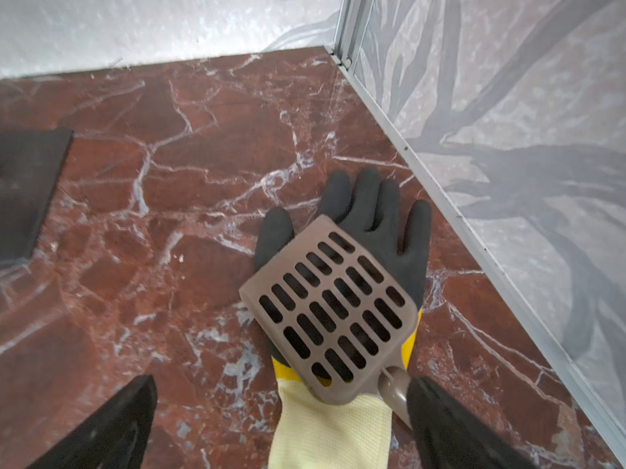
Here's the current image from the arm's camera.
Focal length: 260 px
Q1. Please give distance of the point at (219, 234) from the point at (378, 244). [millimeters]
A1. ~132 mm.

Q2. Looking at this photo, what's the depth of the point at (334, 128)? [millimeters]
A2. ~316 mm.

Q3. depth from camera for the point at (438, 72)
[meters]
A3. ~0.335 m.

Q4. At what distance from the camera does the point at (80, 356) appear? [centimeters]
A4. ~15.9 cm.

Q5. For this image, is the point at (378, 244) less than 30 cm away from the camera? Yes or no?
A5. Yes.

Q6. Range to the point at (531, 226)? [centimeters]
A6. ~28.1 cm.

